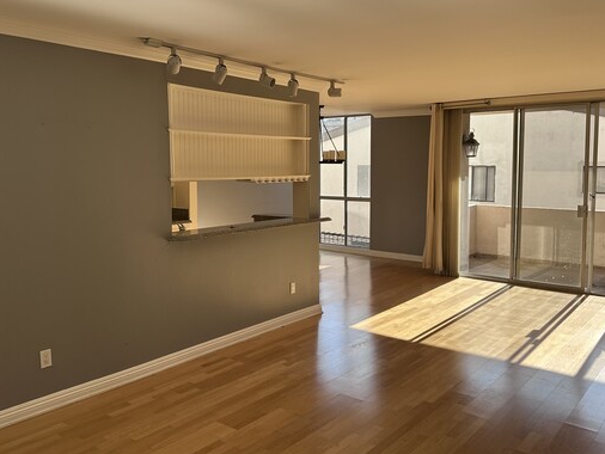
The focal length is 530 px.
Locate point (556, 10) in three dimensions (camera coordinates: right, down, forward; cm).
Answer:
(135, -116, 280)

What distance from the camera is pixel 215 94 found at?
4.32 meters

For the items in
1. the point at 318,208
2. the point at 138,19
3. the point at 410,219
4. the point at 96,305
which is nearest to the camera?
the point at 138,19

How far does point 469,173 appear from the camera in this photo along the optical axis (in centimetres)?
741

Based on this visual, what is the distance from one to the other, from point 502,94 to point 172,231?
170 inches

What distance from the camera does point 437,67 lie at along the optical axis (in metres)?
4.43

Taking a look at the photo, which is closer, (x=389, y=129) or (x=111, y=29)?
(x=111, y=29)

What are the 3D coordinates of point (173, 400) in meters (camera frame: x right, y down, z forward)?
(-0.85, 1.15, 3.54)

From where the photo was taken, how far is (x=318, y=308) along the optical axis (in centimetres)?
562

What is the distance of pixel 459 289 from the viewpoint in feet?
22.0

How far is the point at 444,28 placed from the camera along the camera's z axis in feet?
10.3

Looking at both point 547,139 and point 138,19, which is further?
point 547,139

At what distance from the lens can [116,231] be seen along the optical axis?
12.0 feet

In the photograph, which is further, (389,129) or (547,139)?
(389,129)

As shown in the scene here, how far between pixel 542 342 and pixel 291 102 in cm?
316

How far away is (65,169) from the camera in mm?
3330

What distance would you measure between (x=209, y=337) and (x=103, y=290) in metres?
1.11

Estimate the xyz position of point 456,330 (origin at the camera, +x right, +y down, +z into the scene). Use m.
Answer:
(1.45, 0.97, 5.08)

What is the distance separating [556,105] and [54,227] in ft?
19.2

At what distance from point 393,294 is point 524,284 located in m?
1.84

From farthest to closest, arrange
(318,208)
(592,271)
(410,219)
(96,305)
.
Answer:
(410,219), (592,271), (318,208), (96,305)

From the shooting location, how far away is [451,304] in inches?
237

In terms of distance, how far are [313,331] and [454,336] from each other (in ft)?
4.21
